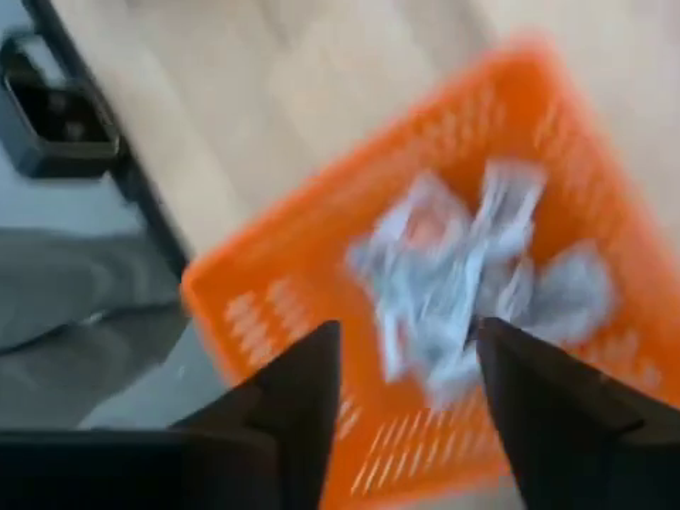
the spot at (611, 142) vs the spot at (310, 89), which is further away the spot at (310, 89)
Measure the straight-line distance from the spot at (310, 89) to the spot at (350, 245). Use meters. No need to be exact. about 0.07 m
Along the camera's optical axis, how much farther is the spot at (210, 115) than the spot at (665, 296) in meters? No need to be exact. about 0.12 m
So how far away from us is the spot at (570, 461) in this picture in meters? No need to be exact. about 0.07 m
At what distance from the camera does the spot at (350, 245) appear in meters? No need to be exact. about 0.21 m
